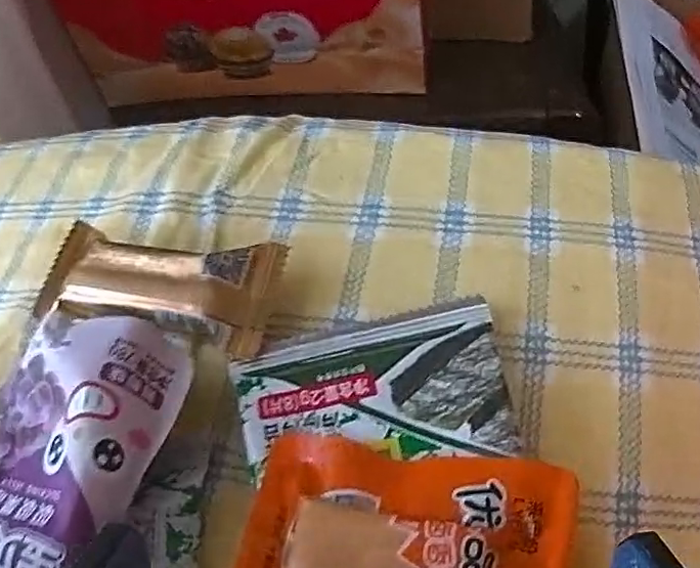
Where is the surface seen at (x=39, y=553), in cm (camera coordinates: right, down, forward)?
(-7.5, 6.2, 12.7)

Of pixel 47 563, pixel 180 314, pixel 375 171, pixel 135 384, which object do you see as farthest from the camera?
pixel 375 171

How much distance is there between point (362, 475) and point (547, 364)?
66mm

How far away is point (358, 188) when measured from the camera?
0.736 feet

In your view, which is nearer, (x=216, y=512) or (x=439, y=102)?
(x=216, y=512)

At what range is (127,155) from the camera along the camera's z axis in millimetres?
256

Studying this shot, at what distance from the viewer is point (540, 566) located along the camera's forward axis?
12.6 centimetres

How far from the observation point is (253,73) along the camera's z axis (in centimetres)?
53.5

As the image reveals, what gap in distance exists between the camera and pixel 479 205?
0.213m

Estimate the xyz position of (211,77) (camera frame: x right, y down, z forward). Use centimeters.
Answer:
(-12.6, -19.0, 54.4)

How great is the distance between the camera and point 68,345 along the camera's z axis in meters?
0.164

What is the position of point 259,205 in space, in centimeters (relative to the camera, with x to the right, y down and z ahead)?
(-3.3, -2.9, 22.5)

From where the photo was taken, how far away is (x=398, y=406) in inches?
6.35

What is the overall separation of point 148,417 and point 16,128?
0.364 meters

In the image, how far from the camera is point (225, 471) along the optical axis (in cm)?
17.0

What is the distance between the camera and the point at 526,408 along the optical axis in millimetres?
169

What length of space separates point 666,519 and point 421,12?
1.399 feet

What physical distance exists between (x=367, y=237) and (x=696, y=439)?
0.123 m

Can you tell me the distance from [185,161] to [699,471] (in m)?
0.211

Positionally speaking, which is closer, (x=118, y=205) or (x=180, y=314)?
(x=180, y=314)

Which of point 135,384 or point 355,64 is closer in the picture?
point 135,384

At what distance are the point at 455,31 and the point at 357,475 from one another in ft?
1.702

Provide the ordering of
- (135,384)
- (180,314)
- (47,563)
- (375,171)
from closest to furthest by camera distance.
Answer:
(47,563)
(135,384)
(180,314)
(375,171)
